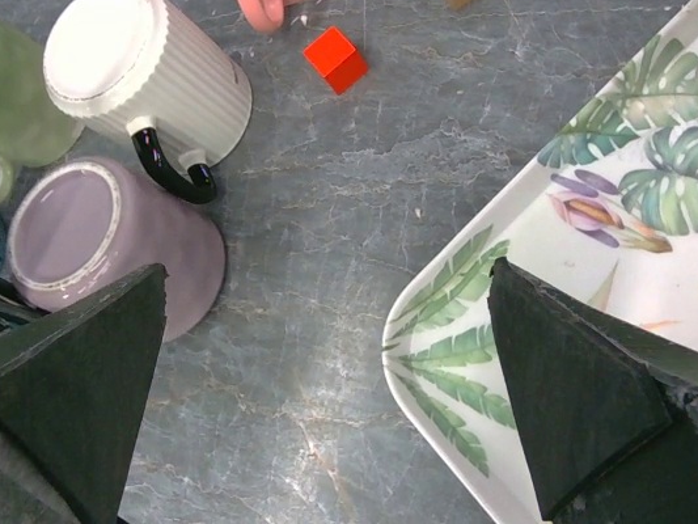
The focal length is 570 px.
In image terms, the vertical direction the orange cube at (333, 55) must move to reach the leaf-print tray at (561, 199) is down.
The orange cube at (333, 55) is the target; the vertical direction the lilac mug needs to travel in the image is up.
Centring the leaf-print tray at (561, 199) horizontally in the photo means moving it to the left.
